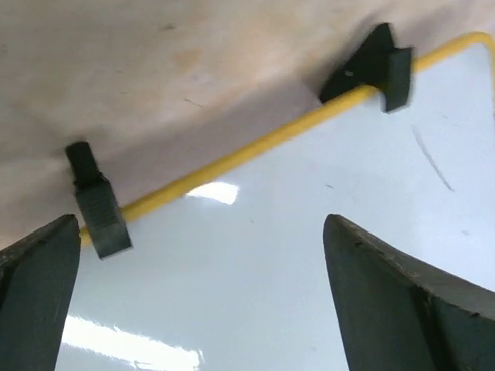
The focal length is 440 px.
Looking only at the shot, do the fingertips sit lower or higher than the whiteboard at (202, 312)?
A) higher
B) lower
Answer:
A
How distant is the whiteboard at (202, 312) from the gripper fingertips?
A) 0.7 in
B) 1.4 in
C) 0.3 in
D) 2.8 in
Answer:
D
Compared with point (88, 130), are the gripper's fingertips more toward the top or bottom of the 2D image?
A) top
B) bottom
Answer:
B
